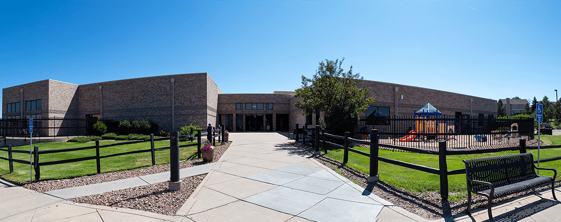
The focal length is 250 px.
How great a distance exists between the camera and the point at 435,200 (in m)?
4.47

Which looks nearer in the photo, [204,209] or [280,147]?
[204,209]

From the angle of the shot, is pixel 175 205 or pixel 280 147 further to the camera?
pixel 280 147

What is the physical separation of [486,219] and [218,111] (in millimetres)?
30694

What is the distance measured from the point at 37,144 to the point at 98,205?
66.7 ft

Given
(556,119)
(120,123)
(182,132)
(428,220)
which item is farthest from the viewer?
(556,119)

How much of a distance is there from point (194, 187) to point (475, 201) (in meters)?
5.43

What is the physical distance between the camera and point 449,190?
5.06 meters

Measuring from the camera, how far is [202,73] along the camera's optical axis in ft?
83.8

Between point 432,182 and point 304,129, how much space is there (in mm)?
9283

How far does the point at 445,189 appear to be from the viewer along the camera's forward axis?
439cm

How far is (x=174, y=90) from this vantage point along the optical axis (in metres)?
25.8

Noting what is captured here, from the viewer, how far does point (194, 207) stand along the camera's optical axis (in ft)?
13.5

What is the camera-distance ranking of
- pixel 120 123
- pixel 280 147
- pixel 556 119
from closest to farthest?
pixel 280 147 < pixel 120 123 < pixel 556 119

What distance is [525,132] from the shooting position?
49.4 ft

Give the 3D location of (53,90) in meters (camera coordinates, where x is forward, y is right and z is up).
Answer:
(27.30, -25.12, 2.28)

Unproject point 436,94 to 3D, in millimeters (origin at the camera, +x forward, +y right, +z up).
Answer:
(28906, 18271, 1917)

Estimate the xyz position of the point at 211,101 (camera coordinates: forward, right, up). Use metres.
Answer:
(27.67, -7.74, 1.05)

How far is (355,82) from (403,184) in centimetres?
1137

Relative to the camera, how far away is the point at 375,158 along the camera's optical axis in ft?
18.9

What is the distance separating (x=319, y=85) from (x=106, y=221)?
13.7 m

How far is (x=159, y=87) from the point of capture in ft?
85.9

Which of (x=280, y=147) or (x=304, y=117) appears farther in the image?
(x=304, y=117)
